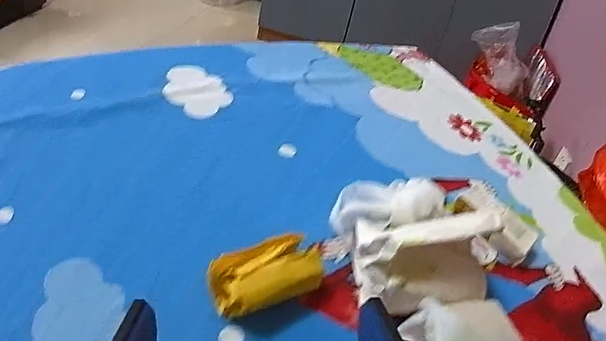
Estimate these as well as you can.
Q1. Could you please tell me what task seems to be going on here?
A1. Tidying up a tabletop, it seems

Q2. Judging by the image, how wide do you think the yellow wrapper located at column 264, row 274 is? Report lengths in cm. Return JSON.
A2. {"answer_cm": 3.3}

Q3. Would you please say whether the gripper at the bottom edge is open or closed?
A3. The gripper is open, with its two dark fingertips apart.

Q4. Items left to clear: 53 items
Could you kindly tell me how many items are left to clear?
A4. 53 items

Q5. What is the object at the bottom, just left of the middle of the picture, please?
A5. A crumpled yellow wrapper

